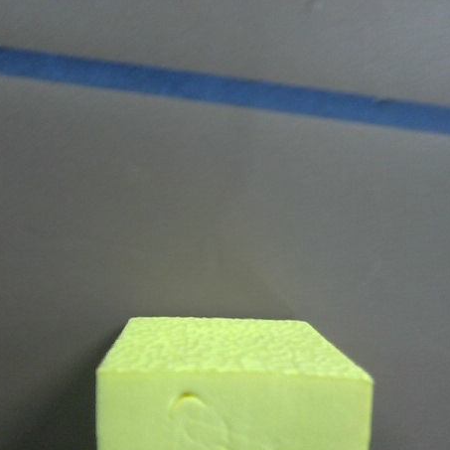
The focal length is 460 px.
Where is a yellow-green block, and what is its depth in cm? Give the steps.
Pixel: (202, 394)
Edge pixels: (97, 395), (372, 395)
Size in pixels = 372 - 97 = 275 px
Real size ≈ 6.0 cm
Depth = focal length * real size / size in pixels = 460 * 6.0 / 275 = 10.0 cm
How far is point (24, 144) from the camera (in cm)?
16.2
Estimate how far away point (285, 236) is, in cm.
16.0
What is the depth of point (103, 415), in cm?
10.2
